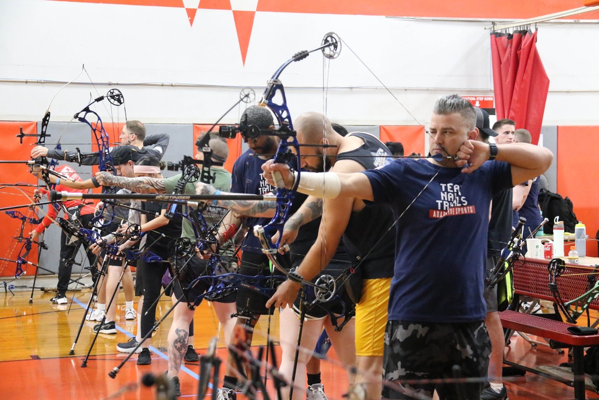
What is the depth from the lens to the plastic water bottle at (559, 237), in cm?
868.0
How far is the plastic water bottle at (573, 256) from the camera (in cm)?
808.6
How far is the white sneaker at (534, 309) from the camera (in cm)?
1089.8
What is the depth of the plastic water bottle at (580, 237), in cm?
923.4
